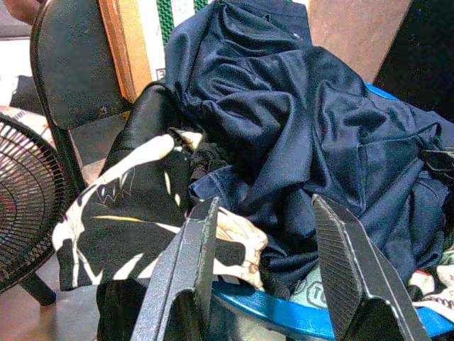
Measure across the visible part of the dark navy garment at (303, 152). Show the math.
Physical span ~ 26.8 cm
Edge pixels: (167, 45), (439, 259)
Span in the image = sqrt((439 - 167)**2 + (259 - 45)**2) = 346 px
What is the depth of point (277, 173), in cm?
17.8
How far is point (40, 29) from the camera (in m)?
0.33
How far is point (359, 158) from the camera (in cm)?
21.9
